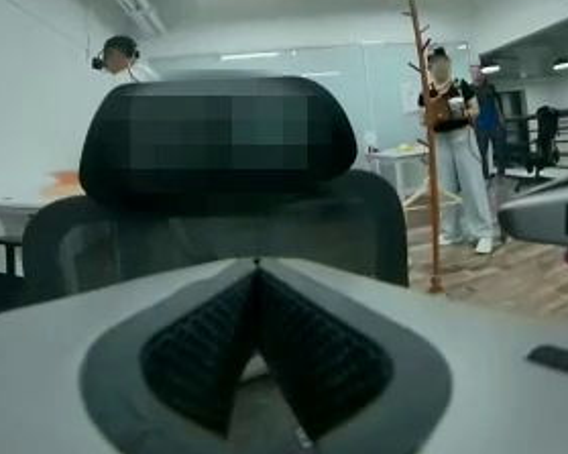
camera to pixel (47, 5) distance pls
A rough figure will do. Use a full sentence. From the viewpoint of this photo, pixel (47, 5) is 154 cm away.
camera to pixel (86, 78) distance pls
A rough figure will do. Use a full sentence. From the viewpoint of this photo, pixel (86, 78) is 231 cm away.
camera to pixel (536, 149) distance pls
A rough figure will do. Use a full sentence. From the viewpoint of this photo, pixel (536, 149) is 319 cm away.
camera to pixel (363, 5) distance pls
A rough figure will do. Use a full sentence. From the viewpoint of this photo, pixel (363, 5) is 353 cm away.
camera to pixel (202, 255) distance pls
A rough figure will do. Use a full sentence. From the viewpoint of this photo, pixel (202, 255) is 39 cm away.
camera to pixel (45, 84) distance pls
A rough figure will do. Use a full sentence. From the viewpoint of this photo, pixel (45, 84) is 175 cm away.
